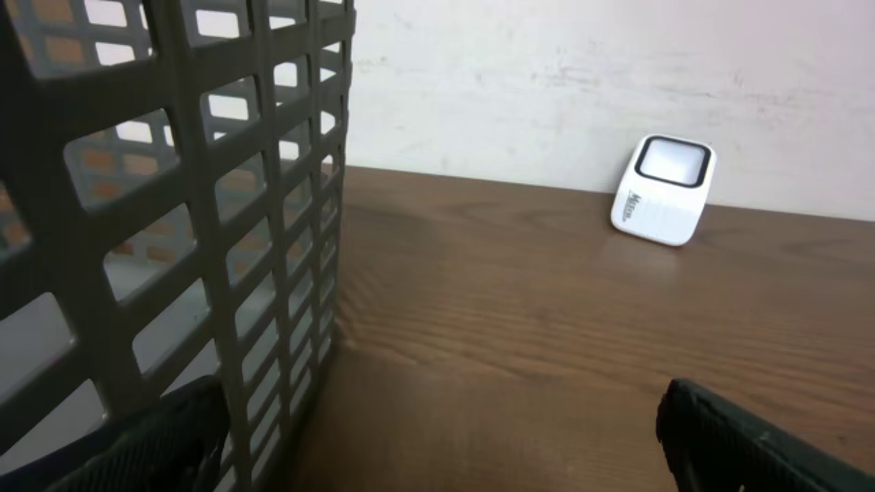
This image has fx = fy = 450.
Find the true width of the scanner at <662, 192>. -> Approximately 3.4 inches.
